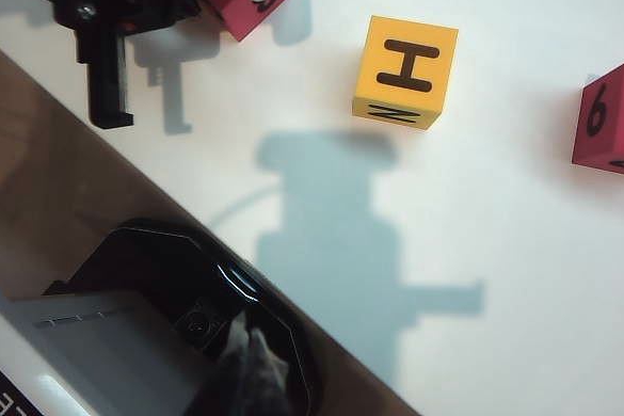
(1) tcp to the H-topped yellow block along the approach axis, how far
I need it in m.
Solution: 0.20
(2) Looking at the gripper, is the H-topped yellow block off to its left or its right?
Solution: right
